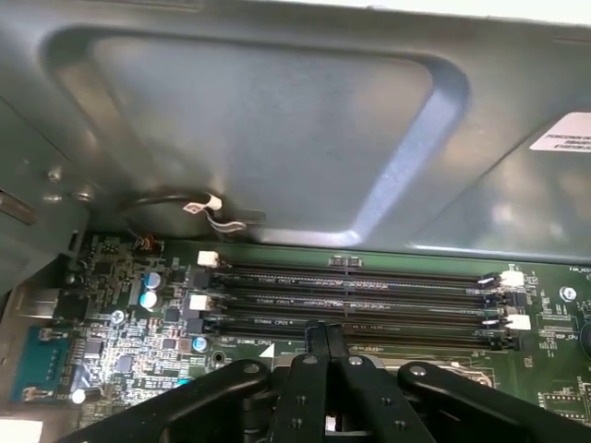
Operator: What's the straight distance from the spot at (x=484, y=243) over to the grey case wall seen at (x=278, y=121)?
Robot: Around 5.0 in, point to point.
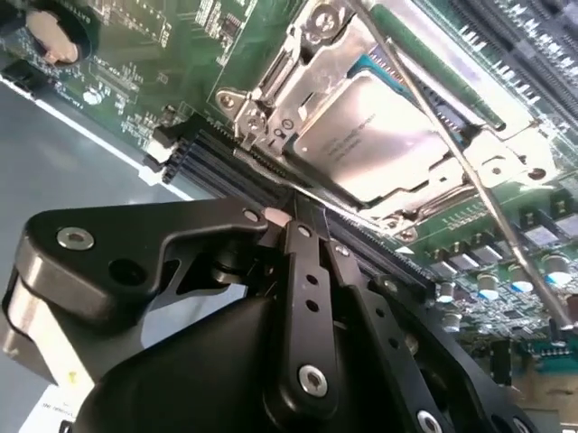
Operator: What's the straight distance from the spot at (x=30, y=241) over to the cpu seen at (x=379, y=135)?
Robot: Around 3.8 in, point to point.
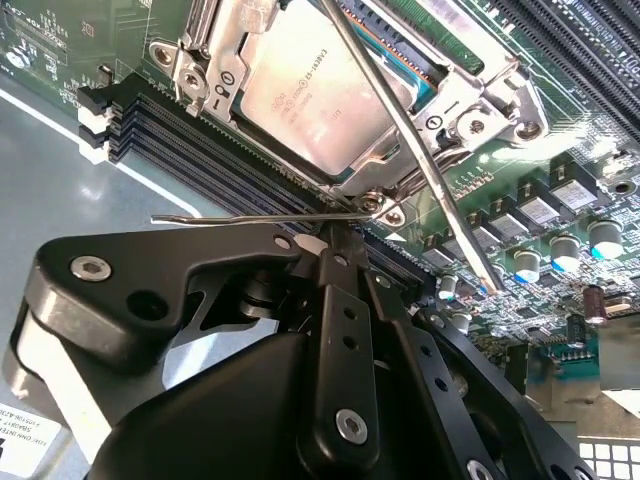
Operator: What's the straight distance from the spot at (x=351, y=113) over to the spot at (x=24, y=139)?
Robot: Around 5.3 in, point to point.
